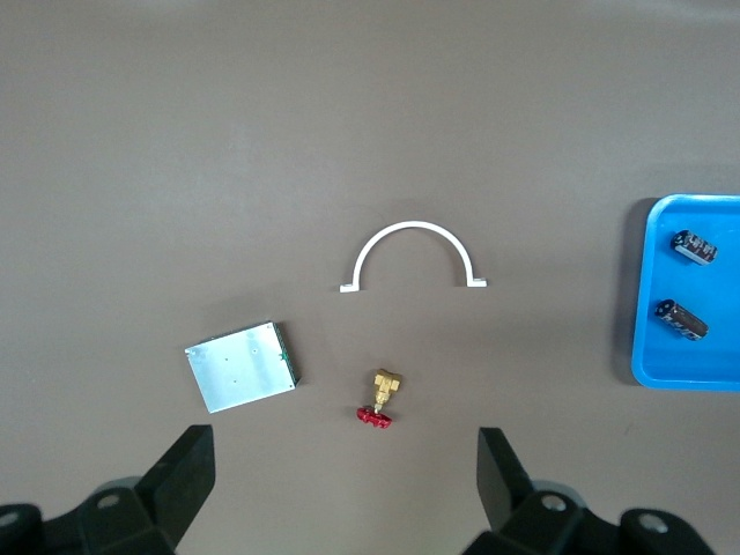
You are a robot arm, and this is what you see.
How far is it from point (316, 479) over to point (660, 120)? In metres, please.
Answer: 0.699m
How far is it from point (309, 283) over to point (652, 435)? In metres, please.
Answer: 0.545m
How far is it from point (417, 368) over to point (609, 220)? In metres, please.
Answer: 0.335m
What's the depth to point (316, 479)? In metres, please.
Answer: 0.675m
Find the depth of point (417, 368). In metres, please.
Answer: 0.646m
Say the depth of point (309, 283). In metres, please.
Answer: 0.635m
